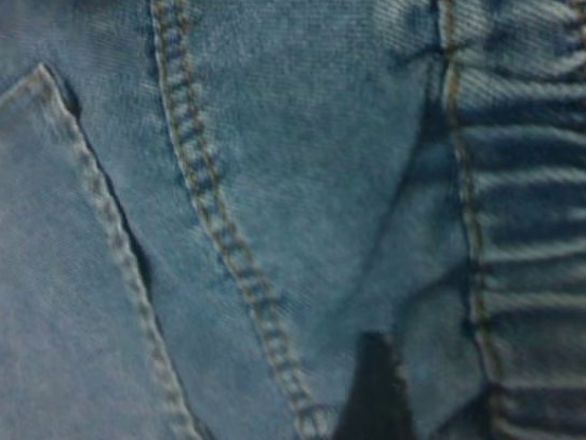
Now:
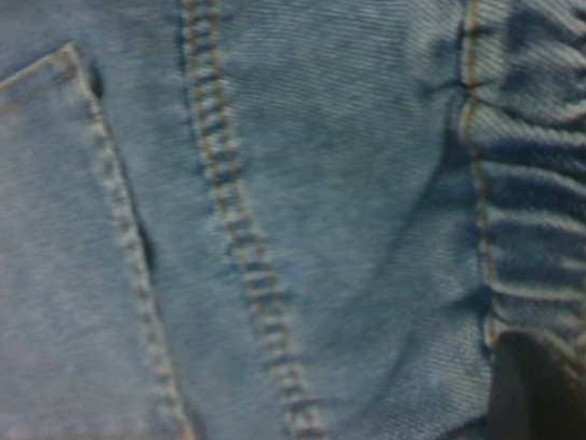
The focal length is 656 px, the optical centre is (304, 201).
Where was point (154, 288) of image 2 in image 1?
[152, 303]
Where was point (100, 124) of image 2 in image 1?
[82, 142]
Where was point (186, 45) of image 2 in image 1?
[158, 54]
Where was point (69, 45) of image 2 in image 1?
[42, 66]
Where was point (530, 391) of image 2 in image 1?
on the gripper
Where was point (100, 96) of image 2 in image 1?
[77, 114]
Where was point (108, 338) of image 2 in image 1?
[117, 360]
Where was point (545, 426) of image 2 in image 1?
on the gripper
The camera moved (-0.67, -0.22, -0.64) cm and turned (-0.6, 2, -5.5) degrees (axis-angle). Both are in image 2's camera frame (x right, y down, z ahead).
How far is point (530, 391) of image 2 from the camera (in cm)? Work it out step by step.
Match in image 1: it moves with the camera, so can't triangulate
Depth ≈ 10.1 cm
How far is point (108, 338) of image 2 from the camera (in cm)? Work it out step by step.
Match in image 1: (117, 360)
Lens distortion: small
Without the rotation = (117, 360) rotated by (0.6, -2, 5.5) degrees = (78, 335)
Disparity in x = 78 − 108 = -30 px
Pixels from centre = 78 − 304 = -226 px
Depth = (focal length × move right − pixels from centre × move ahead) / disparity = (656 × (-0.67) − (-226) × (-0.64)) / (-30) = (-439.52 − 144.64) / (-30) = -584.16 / (-30) = 19.5 cm
